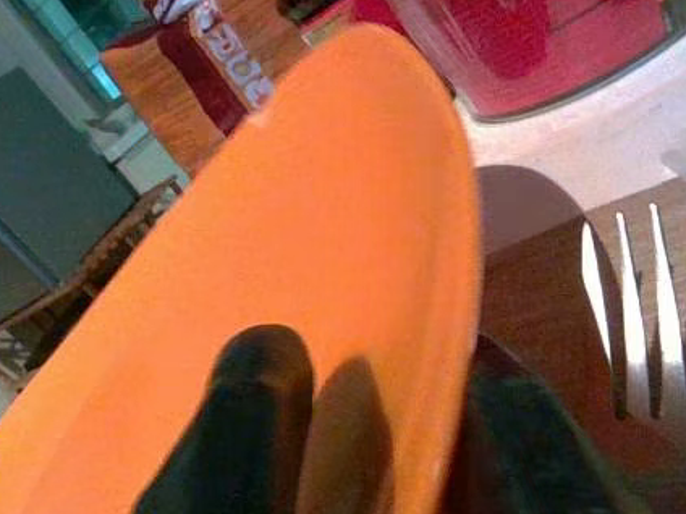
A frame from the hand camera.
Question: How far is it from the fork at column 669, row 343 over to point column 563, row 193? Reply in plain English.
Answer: The direct distance between the fork at column 669, row 343 and point column 563, row 193 works out to 8.1 cm.

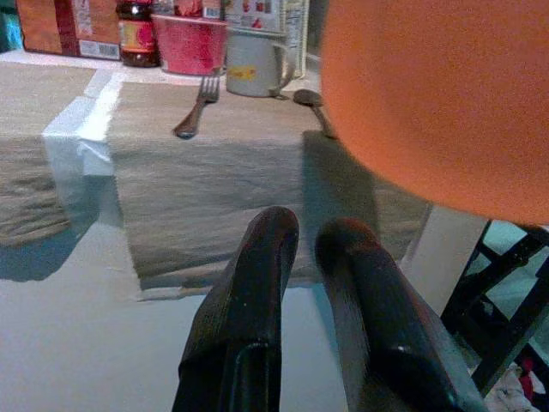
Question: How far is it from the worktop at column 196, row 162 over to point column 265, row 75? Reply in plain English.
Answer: The direct distance between the worktop at column 196, row 162 and point column 265, row 75 works out to 20.7 cm.

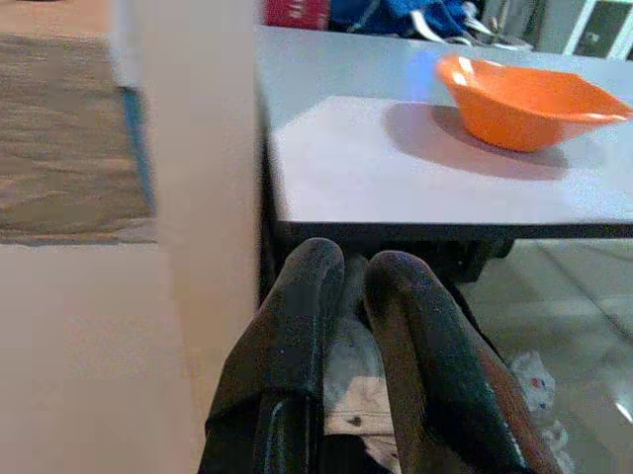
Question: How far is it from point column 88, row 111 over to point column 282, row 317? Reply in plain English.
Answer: The direct distance between point column 88, row 111 and point column 282, row 317 works out to 30.8 cm.

